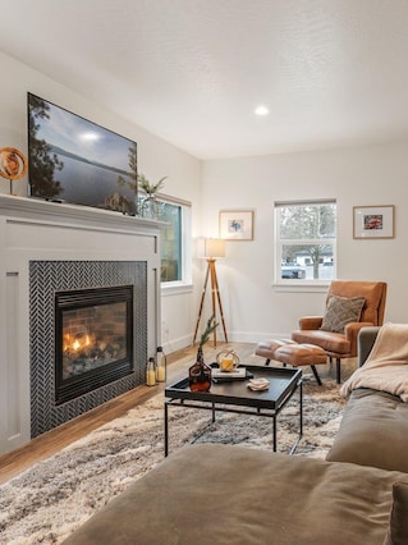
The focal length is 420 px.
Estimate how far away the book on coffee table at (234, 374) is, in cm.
260.0
